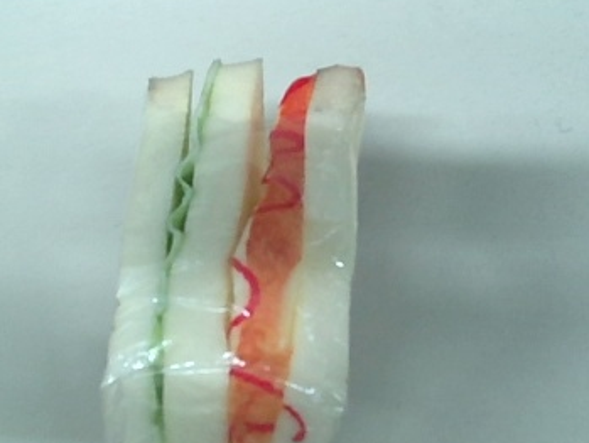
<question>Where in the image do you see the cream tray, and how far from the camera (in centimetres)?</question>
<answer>not in the image</answer>
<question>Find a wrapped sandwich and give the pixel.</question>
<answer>(237,327)</answer>
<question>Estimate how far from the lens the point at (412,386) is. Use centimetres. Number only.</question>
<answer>27.5</answer>
